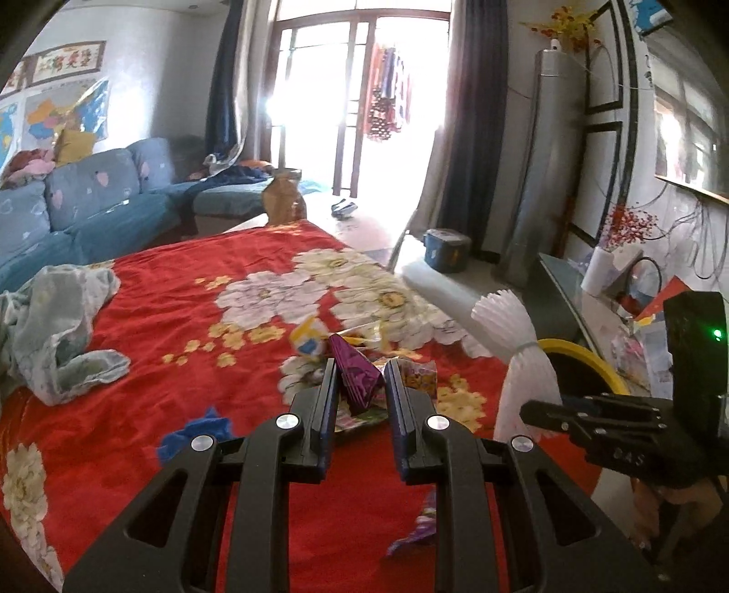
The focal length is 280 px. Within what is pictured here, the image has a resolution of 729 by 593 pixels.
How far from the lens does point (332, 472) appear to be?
0.192m

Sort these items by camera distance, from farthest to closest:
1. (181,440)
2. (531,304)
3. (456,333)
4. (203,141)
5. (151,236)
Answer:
1. (203,141)
2. (151,236)
3. (531,304)
4. (456,333)
5. (181,440)

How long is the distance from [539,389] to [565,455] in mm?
124

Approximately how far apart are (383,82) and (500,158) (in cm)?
144.1

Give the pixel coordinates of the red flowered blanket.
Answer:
(151, 329)

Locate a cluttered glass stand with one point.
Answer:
[570,278]

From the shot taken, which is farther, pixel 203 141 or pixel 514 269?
pixel 203 141

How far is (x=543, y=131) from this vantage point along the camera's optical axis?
1.288 meters

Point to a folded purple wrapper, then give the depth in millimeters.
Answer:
(358,381), 110 millimeters

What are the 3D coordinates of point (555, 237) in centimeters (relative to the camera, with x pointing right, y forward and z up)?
(137.2, 161.5, 43.7)

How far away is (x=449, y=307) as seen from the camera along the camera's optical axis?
154.8 cm

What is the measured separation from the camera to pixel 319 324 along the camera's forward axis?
0.979 feet

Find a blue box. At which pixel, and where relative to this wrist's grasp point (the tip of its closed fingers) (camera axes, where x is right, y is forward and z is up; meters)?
(447, 249), offset (0.576, 1.701, 0.376)

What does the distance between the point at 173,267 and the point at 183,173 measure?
2.607 meters

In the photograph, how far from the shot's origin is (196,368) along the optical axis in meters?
0.261

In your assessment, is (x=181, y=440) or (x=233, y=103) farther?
(x=233, y=103)

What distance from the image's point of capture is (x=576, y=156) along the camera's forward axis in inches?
51.70

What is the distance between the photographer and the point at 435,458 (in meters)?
0.065

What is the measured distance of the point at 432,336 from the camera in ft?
1.152

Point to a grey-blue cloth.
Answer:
(59, 329)

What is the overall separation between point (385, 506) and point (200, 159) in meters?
3.155

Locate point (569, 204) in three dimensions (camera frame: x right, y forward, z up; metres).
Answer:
(1.454, 1.492, 0.670)

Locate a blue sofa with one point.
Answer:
[91, 201]
